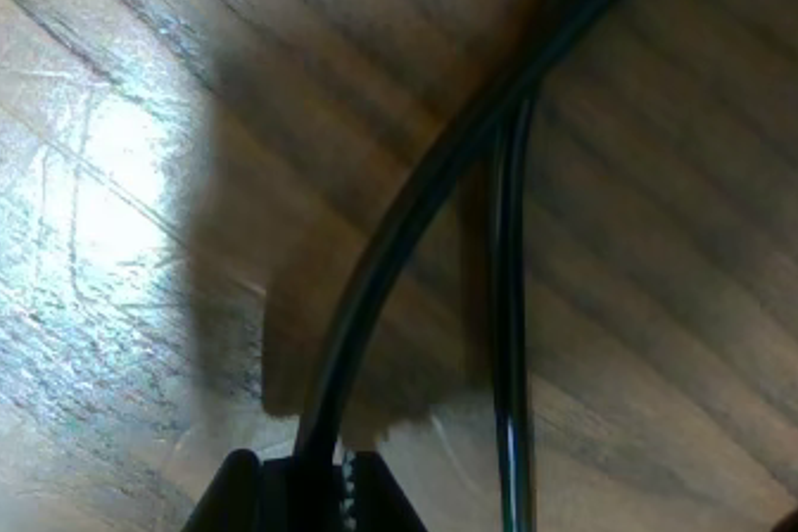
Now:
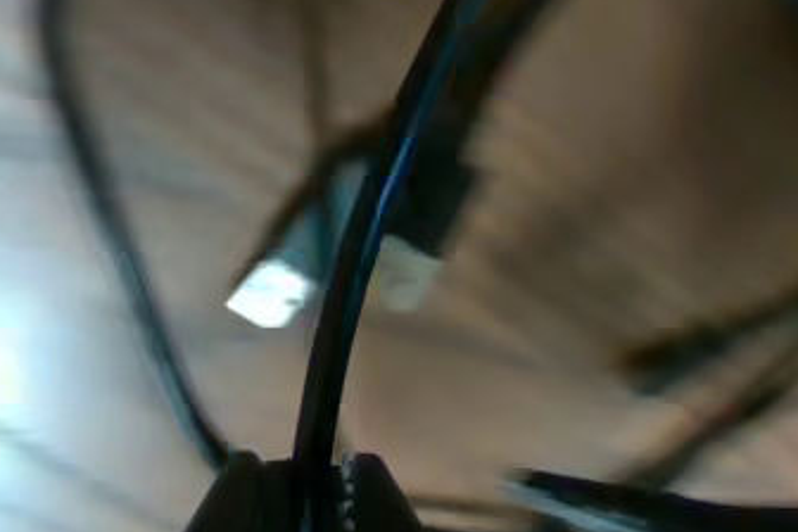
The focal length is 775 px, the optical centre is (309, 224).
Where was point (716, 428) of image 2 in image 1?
out of view
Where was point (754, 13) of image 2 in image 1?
out of view
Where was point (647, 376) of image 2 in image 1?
out of view
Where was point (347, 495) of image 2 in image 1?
on the gripper
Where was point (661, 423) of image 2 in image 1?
out of view
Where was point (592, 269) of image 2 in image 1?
out of view
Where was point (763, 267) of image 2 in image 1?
out of view
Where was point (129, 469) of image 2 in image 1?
out of view
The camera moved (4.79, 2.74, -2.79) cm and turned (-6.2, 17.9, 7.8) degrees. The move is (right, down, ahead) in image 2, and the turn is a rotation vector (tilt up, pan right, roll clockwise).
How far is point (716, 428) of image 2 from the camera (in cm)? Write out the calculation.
Same point in image 1: out of view, so can't triangulate
Depth by eye: about 23.1 cm
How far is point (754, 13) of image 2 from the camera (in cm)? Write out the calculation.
Same point in image 1: out of view, so can't triangulate
Depth by eye: about 17.0 cm
